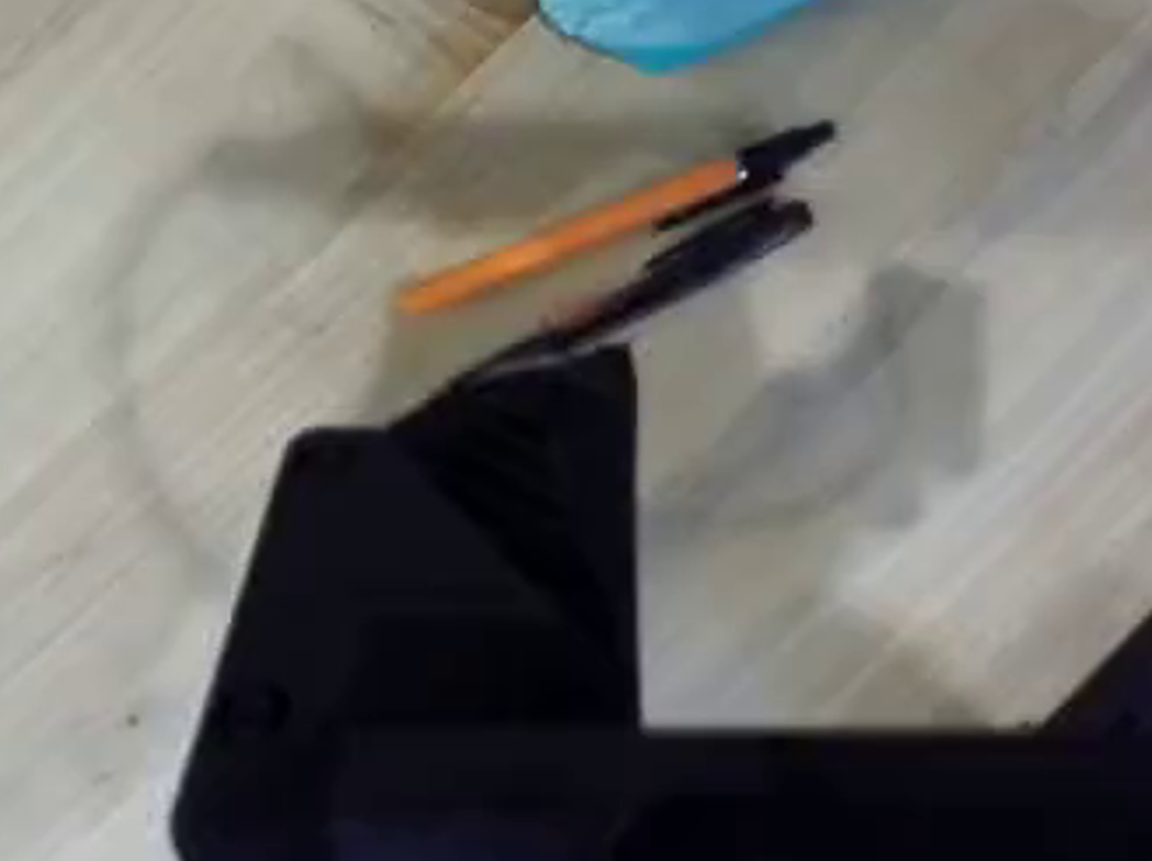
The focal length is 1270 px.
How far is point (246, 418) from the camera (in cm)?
39.5
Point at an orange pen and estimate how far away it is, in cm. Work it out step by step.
Location: (716, 183)
Opposite edges: (405, 308), (831, 137)
Apparent span = sqrt((831 - 405)**2 + (308 - 137)**2) = 459 px
Real span ~ 14.5 cm
Depth = focal length * real span / apparent span = 1270 * 14.5 / 459 = 40.1 cm
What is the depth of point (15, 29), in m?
0.384
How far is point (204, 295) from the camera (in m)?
0.393
